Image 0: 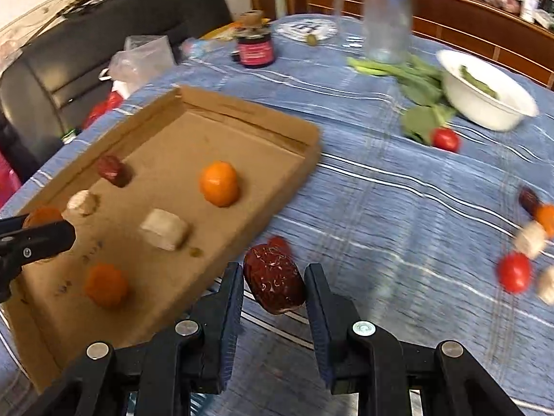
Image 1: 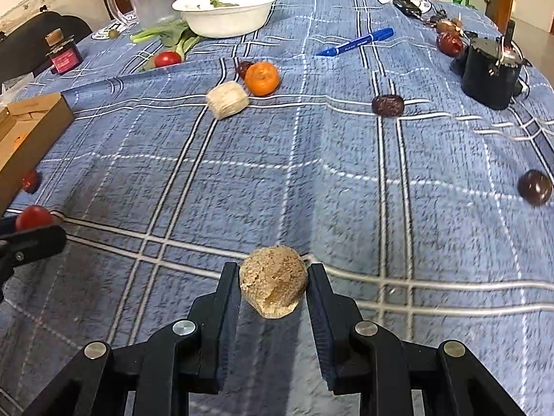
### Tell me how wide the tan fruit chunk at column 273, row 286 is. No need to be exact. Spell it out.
three centimetres

